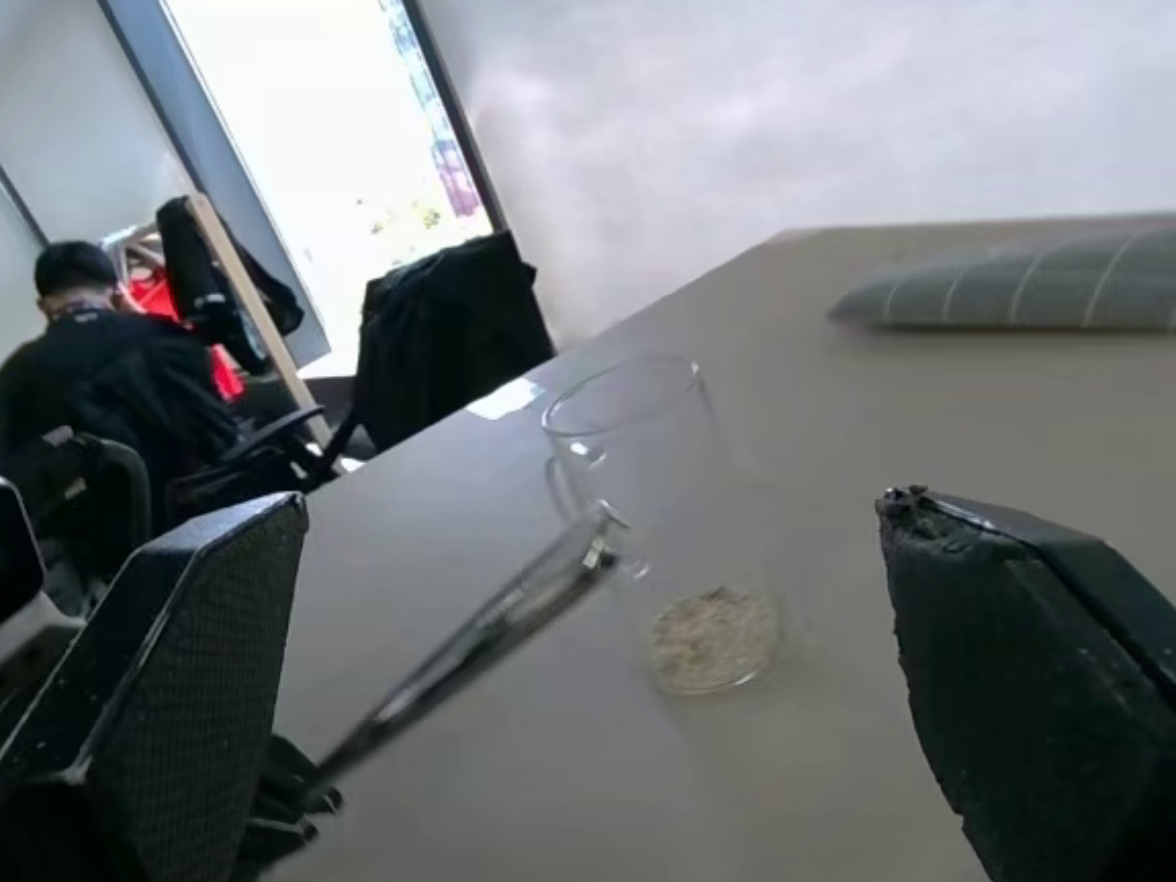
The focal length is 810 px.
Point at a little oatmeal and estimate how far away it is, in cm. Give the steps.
Position in the image: (710, 639)
Edges: (653, 660), (779, 620)
Size in pixels = sqrt((779 - 653)^2 + (660 - 620)^2) = 132 px
Actual size ≈ 5.7 cm
Depth = focal length * actual size / size in pixels = 810 * 5.7 / 132 = 35.0 cm
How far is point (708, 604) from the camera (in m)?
0.342
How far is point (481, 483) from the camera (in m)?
0.611
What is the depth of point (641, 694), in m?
0.346
